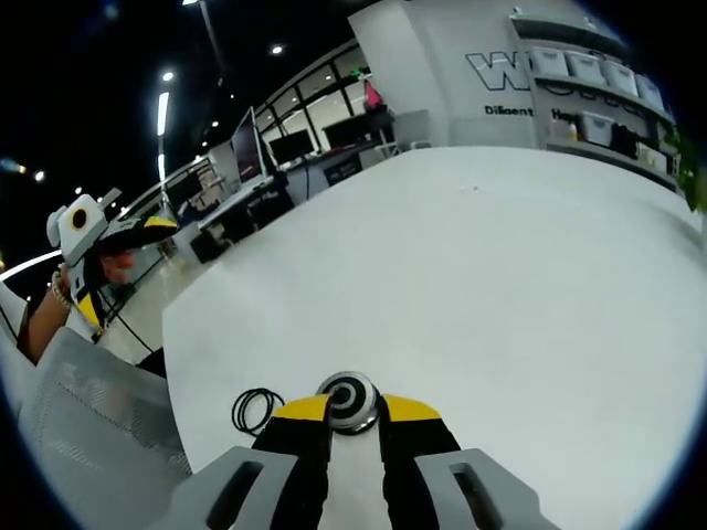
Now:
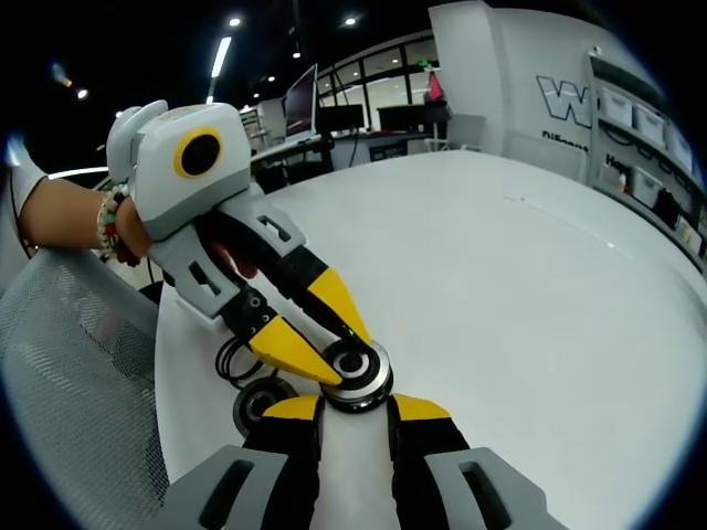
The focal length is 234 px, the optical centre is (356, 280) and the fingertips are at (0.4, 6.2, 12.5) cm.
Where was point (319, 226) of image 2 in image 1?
[293, 269]
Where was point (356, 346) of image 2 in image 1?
[344, 379]
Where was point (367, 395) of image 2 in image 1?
[358, 420]
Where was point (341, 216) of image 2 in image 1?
[311, 254]
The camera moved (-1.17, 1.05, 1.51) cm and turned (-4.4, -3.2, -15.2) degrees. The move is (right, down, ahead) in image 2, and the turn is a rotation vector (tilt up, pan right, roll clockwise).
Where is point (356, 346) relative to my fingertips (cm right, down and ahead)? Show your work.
In image 1: (344, 379)
Lens distortion: too large to triangulate
Depth ≈ 13.1 cm
Right of the camera = (x − centre x) × depth ÷ focal length = (356 − 356) × 13.1 ÷ 234 = 0.0 cm
Down from the camera = (y − centre y) × depth ÷ focal length = (346 − 280) × 13.1 ÷ 234 = 3.7 cm
Offset = (right, down, depth) − fingertips = (0.0, 3.7, 13.1) − (0.4, 6.2, 12.5) = (-0.4, -2.5, 0.6) cm
Would the fingertips close on that exact spot? no
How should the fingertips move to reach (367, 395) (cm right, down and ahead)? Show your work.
In image 1: (358, 420)
Lens distortion: too large to triangulate
Depth ≈ 11.1 cm
Right of the camera ≈ 0.6 cm
Down from the camera ≈ 5.9 cm
Offset = (right, down, depth) − fingertips = (0.6, 5.9, 11.1) − (0.4, 6.2, 12.5) = (0.2, -0.3, -1.4) cm
Would the fingertips close on that exact spot? yes
